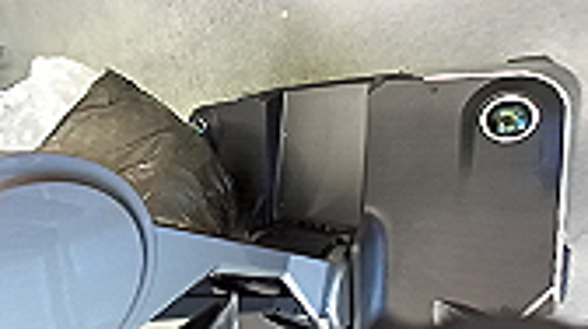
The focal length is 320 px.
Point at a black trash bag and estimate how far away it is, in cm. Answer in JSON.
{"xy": [120, 131], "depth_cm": 42.3}
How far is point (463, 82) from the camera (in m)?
0.384
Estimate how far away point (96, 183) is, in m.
0.187
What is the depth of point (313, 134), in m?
0.569
